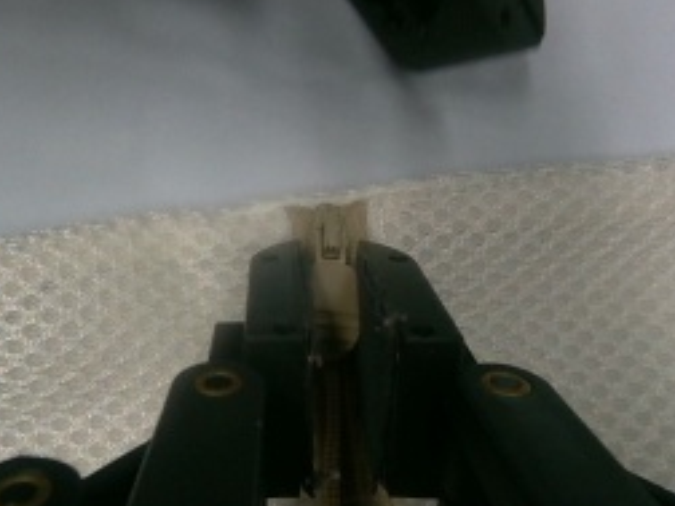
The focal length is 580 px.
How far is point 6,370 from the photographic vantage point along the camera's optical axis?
0.351 feet

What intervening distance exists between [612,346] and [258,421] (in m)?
0.084

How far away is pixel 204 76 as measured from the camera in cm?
13.1

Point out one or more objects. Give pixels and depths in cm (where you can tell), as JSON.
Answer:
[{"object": "mesh pouch", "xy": [641, 309]}, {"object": "beige zipper", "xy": [333, 250], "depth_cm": 10.2}]

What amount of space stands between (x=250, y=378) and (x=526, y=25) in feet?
0.267

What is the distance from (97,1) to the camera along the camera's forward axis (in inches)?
5.30

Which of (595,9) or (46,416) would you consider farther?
(595,9)

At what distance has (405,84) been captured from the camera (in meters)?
0.134

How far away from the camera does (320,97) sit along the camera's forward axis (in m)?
0.132

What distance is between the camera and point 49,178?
0.399 ft

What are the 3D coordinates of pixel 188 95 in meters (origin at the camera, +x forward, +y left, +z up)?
(0.130, 0.034, 0.036)

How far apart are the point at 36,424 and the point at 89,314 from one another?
23 mm

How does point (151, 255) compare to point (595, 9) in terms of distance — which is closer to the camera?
point (151, 255)

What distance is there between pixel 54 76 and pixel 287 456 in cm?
10.5

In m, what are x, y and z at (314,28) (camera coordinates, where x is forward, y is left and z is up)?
(0.136, 0.006, 0.052)

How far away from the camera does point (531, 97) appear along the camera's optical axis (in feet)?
0.443

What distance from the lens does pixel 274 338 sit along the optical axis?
0.237 ft

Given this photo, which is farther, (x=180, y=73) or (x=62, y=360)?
(x=180, y=73)
